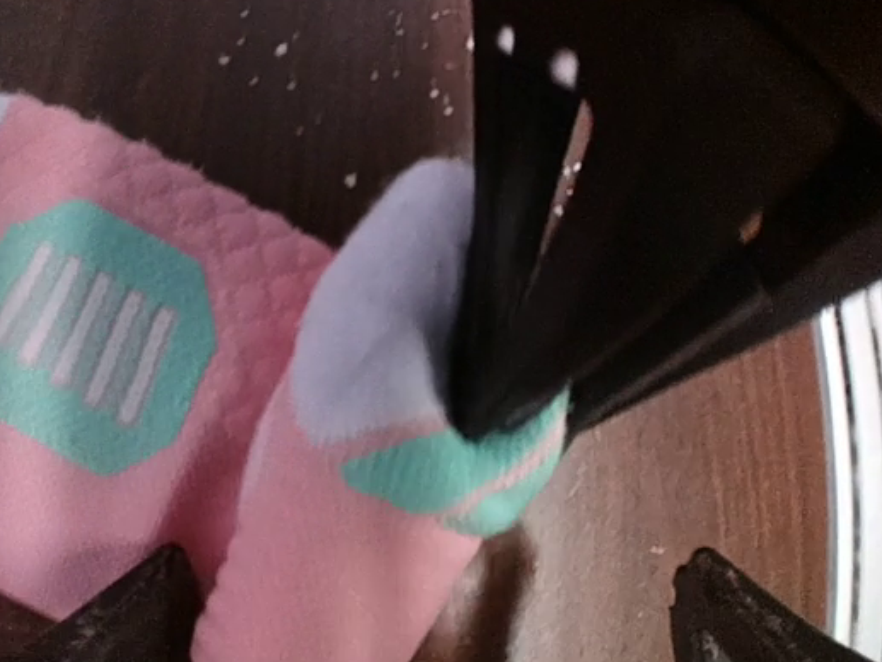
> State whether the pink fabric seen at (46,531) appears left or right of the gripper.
left
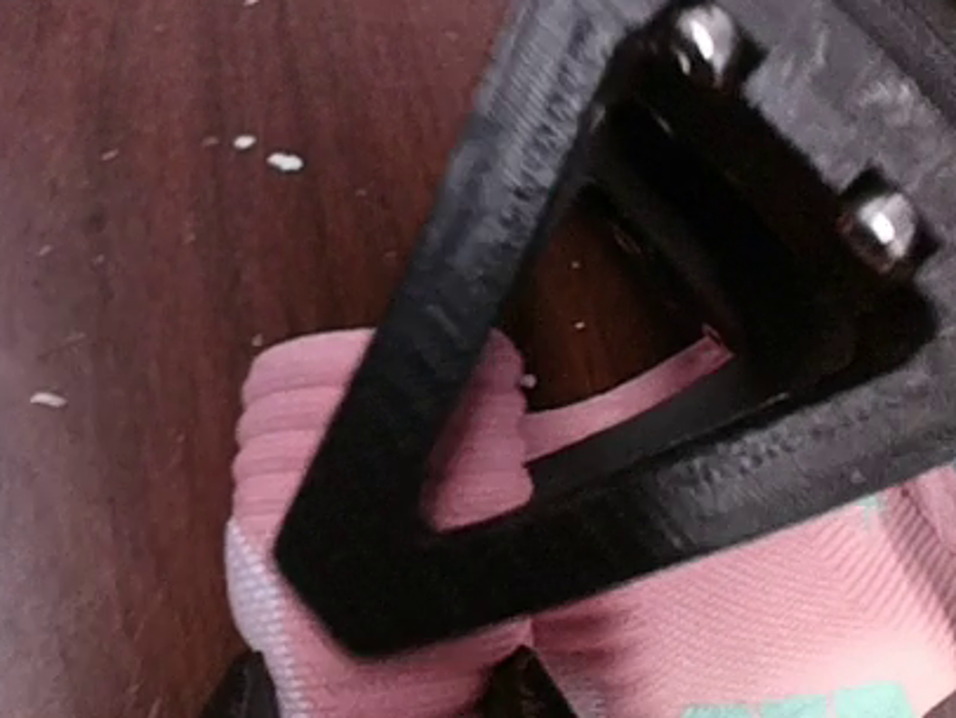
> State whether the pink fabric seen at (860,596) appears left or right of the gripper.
right
